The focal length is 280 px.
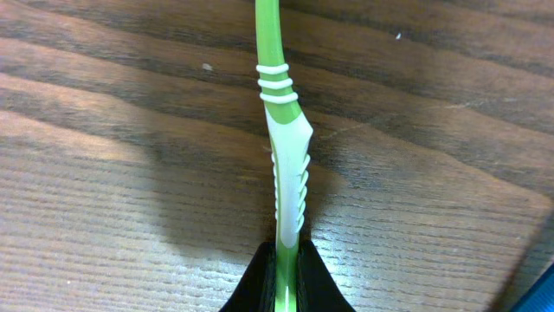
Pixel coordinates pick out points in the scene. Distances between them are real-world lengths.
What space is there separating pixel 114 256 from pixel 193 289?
3.0cm

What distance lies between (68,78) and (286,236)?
77 mm

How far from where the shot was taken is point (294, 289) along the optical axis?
0.088m

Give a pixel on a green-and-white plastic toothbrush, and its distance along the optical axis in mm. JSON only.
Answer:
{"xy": [286, 165], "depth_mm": 78}

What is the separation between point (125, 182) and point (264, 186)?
44 millimetres

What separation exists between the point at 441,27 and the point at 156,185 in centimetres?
9.4

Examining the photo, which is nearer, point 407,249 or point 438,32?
point 438,32

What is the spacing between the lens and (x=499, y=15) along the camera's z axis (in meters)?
0.073

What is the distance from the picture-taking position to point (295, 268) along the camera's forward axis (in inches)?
3.49

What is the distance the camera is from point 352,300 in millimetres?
105

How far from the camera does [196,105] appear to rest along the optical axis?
8.0cm

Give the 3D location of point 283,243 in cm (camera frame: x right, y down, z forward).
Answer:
(0.1, 2.7, 8.6)

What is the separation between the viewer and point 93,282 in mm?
101

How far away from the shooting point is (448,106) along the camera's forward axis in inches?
3.18

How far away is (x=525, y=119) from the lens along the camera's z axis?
0.082m

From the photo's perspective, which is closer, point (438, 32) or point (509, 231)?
point (438, 32)

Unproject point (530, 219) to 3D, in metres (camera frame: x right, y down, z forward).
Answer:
(0.084, 0.021, 0.093)
